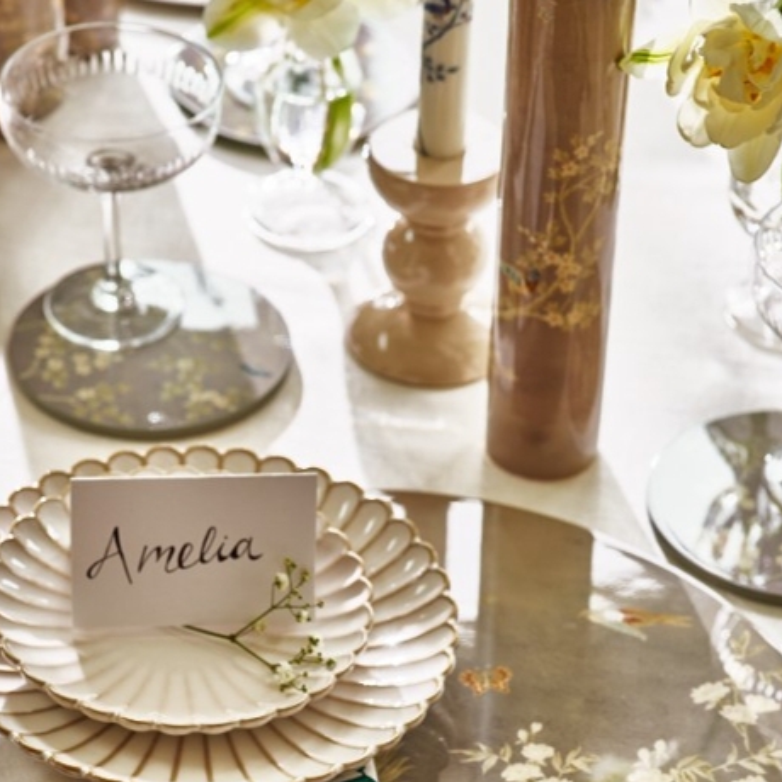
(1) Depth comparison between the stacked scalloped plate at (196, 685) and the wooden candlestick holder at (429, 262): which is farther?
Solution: It's the wooden candlestick holder.
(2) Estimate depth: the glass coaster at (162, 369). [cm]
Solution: Somewhere near 116.2 cm.
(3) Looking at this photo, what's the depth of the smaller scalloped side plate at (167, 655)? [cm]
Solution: The depth is 96.4 cm.
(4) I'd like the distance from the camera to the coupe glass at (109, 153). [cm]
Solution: The camera is 114.6 cm from the coupe glass at (109, 153).
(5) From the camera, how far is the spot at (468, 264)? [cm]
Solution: Close to 113.9 cm.
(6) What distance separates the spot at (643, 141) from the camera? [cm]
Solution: It's 132.6 cm away.
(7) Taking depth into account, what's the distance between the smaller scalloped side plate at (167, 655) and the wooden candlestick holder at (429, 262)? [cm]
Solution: approx 27.0 cm
